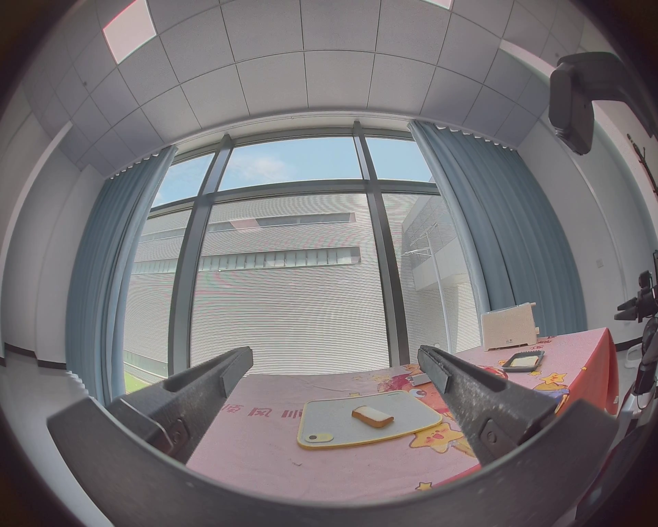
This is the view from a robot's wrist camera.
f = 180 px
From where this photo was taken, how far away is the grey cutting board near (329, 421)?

27.9 centimetres

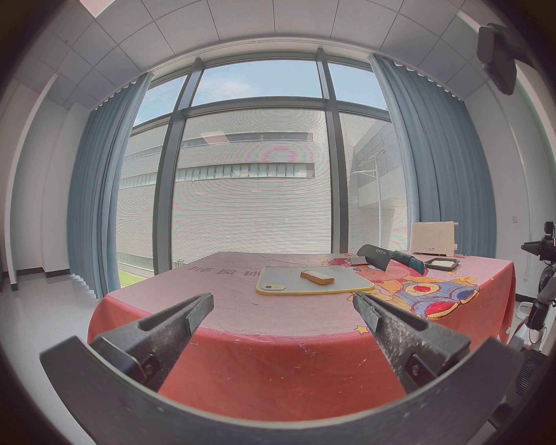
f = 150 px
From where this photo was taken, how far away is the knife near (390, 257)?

37.0 centimetres

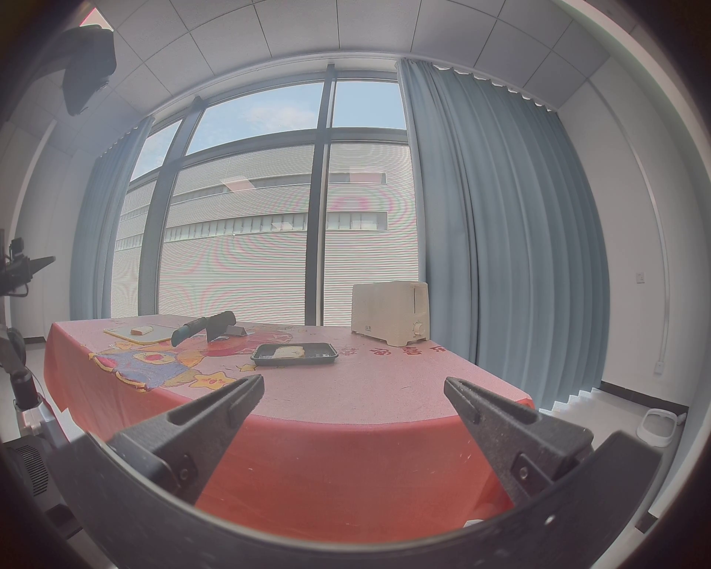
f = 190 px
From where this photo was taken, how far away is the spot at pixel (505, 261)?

90.1 centimetres

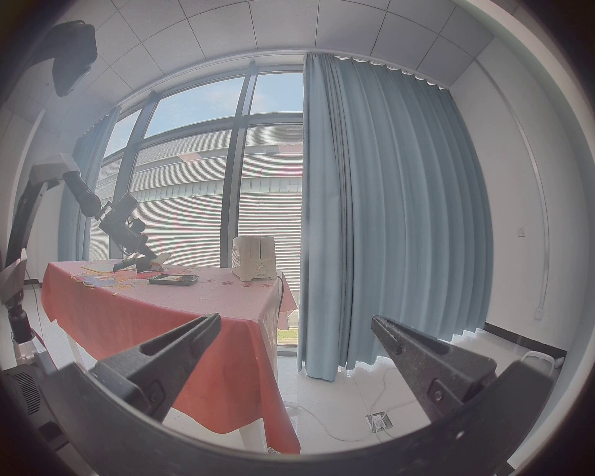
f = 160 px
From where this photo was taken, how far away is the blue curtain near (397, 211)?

99.9 centimetres

